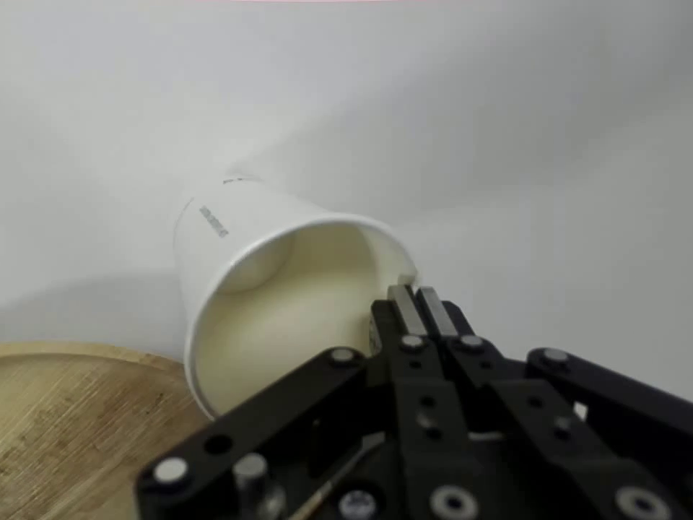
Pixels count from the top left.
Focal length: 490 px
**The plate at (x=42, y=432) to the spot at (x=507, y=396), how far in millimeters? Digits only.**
249

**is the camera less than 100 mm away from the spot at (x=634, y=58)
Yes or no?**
No

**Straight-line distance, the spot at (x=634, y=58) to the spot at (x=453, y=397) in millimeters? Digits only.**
215

